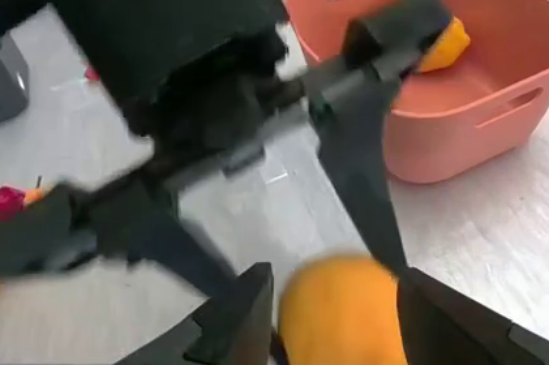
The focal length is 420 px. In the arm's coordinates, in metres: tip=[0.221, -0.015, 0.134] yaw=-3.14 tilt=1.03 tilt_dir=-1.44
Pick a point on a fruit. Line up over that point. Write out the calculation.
Fruit: at (351, 336)
Where the gripper would land: (357, 333)
Error right in the picture ≈ -0.002 m
Error up in the picture ≈ -0.001 m
Picture right, in the arm's axes = (cos(yaw), sin(yaw)) = (cos(-3.14), sin(-3.14)) = (-1.000, -0.002)
Picture up, in the arm's axes = (-sin(yaw), cos(yaw)) = (0.002, -1.000)
Move = error right * picture right + error up * picture up = -0.002 * (-1.000, -0.002) + (-0.001) * (0.002, -1.000) = (0.002, 0.001) m
Goal = tip + move = (0.221, -0.015) + (0.002, 0.001) = (0.223, -0.014) m
Distance to move = sqrt(0.002^2 + 0.001^2) = 0.002 m
Already lined up (within 0.02 m)? 0.002 < 0.02, so yes
